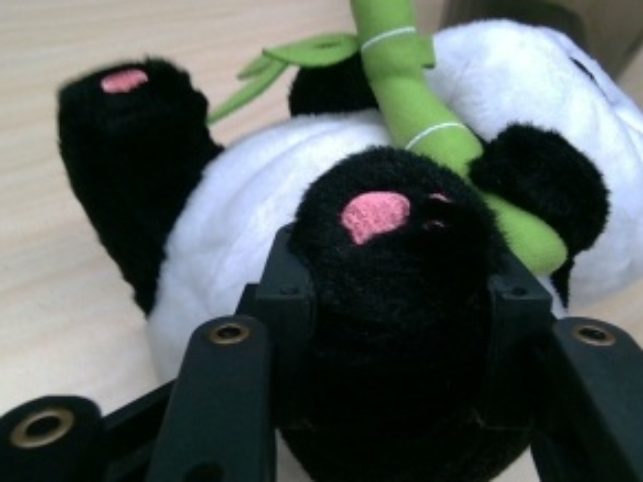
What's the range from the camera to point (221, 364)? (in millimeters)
64 mm
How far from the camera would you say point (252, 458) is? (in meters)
0.049 m
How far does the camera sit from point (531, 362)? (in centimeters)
7.4 cm
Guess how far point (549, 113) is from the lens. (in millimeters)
132 mm
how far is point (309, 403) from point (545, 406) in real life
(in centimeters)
3.7 cm
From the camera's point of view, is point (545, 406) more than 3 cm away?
yep
